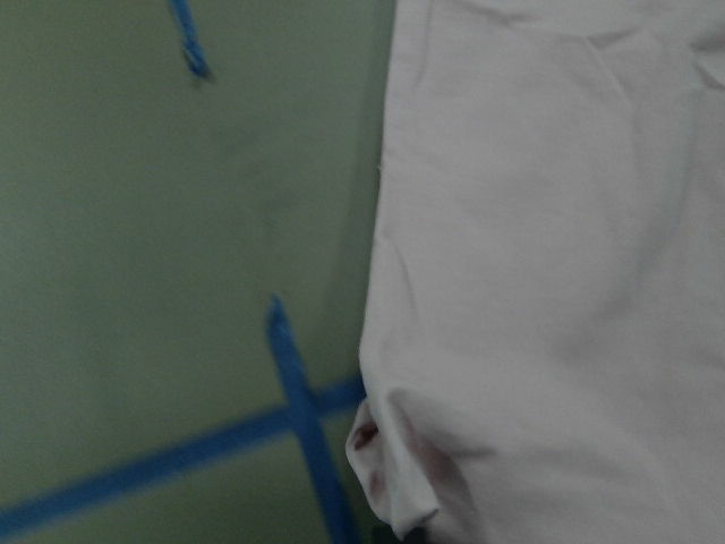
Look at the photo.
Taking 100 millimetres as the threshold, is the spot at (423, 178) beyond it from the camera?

yes

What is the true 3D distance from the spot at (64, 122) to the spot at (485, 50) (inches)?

7.9

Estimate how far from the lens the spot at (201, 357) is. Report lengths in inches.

8.1

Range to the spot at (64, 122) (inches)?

10.0

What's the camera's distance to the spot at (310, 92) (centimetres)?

24.1

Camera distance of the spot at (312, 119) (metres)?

0.236

